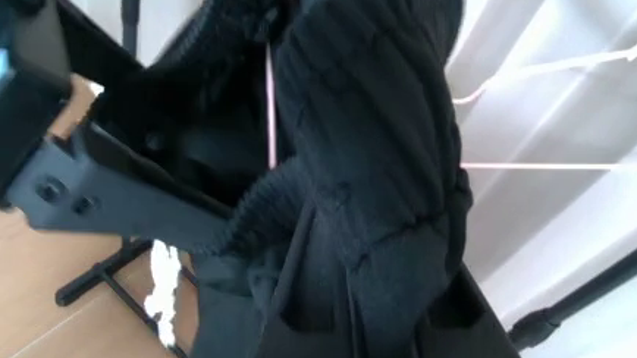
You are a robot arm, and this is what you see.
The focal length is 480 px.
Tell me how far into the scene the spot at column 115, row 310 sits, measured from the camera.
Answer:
~121.3 cm
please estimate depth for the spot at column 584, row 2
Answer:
~61.6 cm
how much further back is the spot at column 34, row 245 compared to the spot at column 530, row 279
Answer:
~35.6 cm
